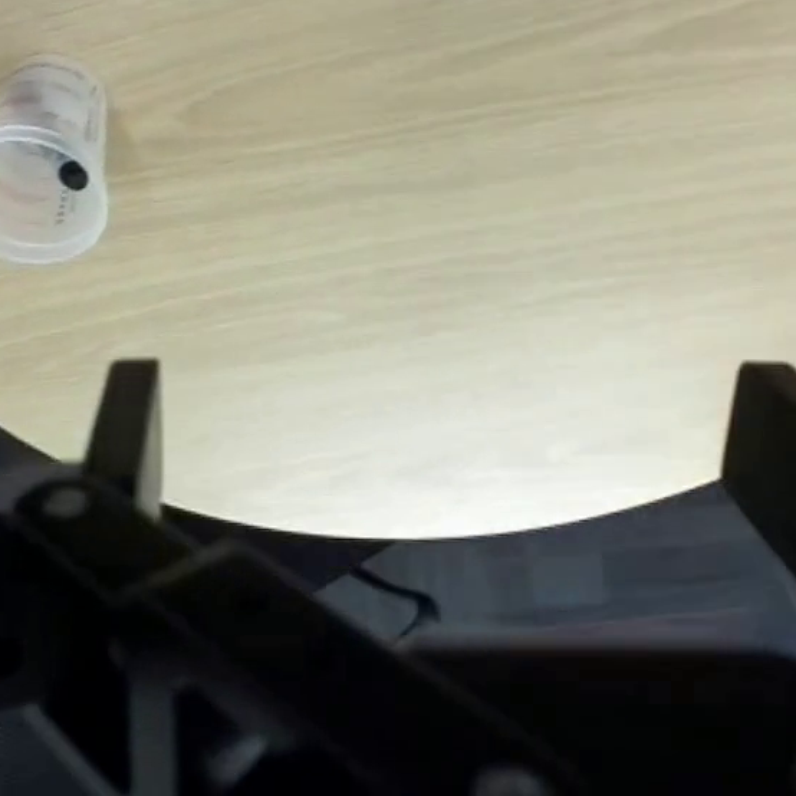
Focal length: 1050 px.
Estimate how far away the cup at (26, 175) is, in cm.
67.7
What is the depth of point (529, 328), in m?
0.822
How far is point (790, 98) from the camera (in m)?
0.679
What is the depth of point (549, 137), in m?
0.701
